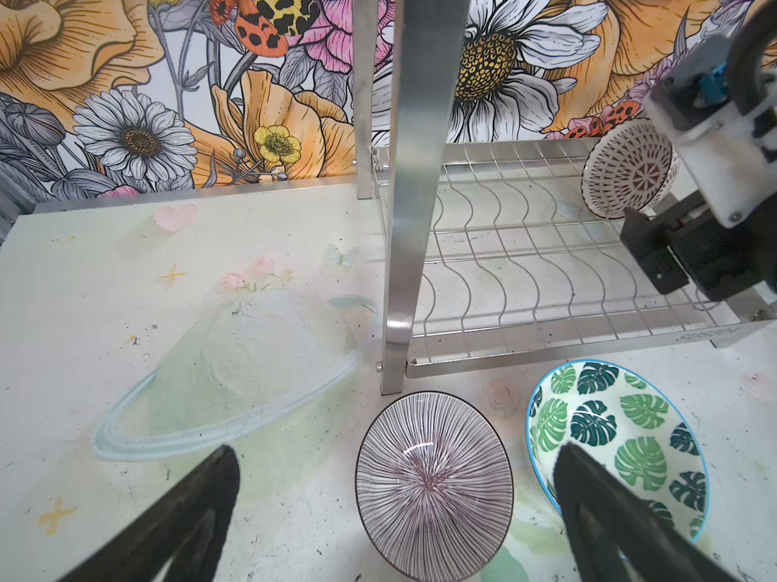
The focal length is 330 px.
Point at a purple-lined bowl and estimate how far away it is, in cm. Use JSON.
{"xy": [434, 484], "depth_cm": 27.8}
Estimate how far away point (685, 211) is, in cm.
21.3
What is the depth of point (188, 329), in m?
0.348
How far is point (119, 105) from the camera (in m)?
0.389
